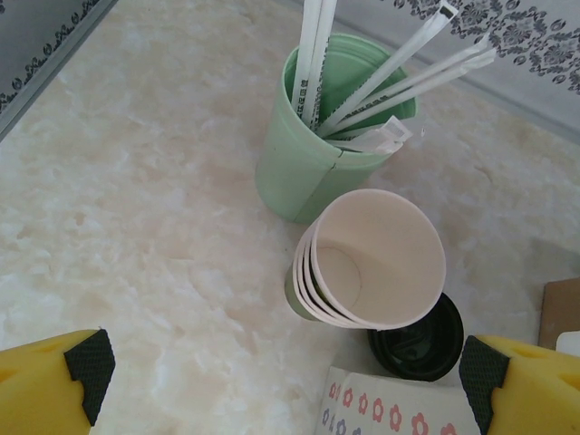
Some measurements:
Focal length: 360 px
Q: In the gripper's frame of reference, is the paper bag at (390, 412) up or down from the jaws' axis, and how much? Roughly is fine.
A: Roughly 12cm down.
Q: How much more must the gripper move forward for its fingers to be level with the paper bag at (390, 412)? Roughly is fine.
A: It's 7cm.
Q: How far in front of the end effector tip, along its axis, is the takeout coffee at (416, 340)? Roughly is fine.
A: The takeout coffee at (416, 340): 19cm.
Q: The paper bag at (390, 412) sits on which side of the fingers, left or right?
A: Pretty sure it's right.
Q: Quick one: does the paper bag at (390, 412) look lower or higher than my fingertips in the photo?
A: In the photo, the paper bag at (390, 412) appears lower than the fingertips.
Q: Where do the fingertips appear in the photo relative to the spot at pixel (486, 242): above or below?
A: In the photo, the fingertips are below the spot at pixel (486, 242).
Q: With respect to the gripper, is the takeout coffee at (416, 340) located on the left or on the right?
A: The takeout coffee at (416, 340)? right.
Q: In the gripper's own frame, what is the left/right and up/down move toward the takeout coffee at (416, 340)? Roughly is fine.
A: It's 13cm right and 18cm down in the gripper's frame.
